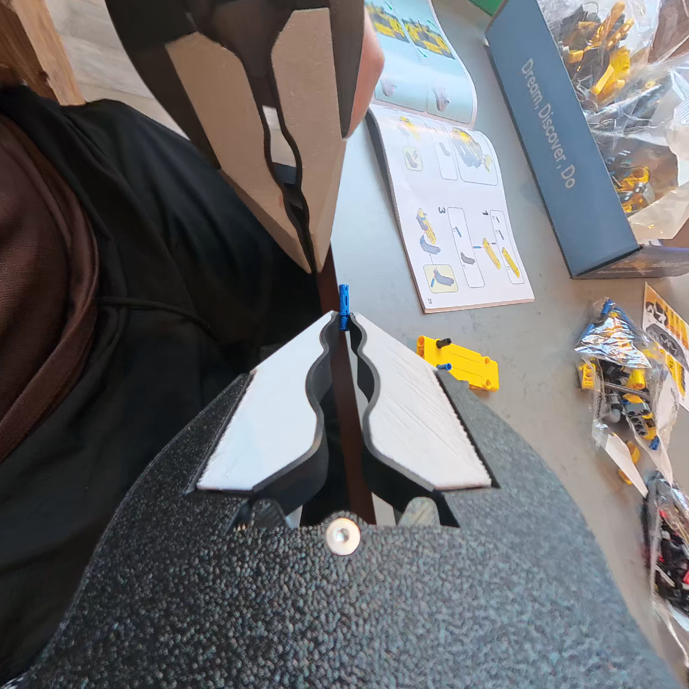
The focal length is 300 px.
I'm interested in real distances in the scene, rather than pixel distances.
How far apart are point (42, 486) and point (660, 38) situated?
24.01 inches

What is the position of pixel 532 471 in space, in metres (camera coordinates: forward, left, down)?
(0.066, -0.042, 0.029)

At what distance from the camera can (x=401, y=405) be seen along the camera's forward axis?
0.274 ft

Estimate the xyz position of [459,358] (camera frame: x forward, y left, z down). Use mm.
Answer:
(197, -77, 10)

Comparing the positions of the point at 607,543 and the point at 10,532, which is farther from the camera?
the point at 607,543

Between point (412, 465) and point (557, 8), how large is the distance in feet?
1.646

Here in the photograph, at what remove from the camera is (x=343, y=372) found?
0.184 metres

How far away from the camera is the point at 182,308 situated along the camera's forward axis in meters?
0.255

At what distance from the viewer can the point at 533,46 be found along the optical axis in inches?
12.13

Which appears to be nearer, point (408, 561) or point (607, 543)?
point (408, 561)

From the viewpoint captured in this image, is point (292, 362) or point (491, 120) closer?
point (292, 362)

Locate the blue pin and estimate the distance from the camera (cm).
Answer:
[344,301], 15.1 cm

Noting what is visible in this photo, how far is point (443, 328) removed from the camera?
0.711 feet

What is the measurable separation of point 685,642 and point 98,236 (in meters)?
0.513

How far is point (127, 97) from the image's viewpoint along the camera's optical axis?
0.894 meters

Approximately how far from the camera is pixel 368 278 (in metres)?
0.203

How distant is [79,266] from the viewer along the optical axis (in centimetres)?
20.8

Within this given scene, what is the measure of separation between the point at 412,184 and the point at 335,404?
0.180 metres
